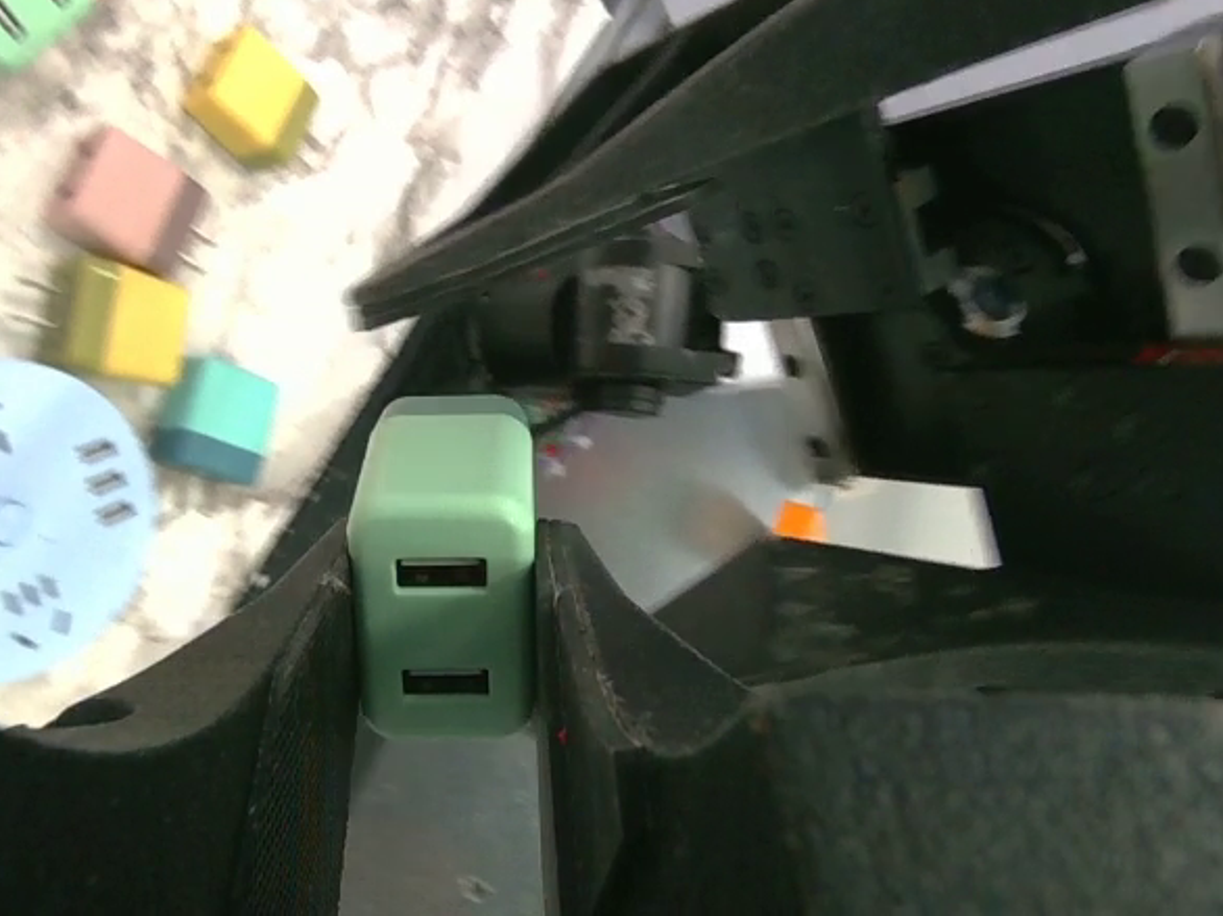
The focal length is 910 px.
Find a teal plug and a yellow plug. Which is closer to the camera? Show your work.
Teal plug: pixel (5, 9), depth ≈ 25.0 cm
Yellow plug: pixel (251, 97), depth ≈ 37.0 cm
Compare the depths: 25.0 < 37.0
Answer: teal plug
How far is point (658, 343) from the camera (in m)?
0.421
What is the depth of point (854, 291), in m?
0.168
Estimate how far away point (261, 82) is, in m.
0.373
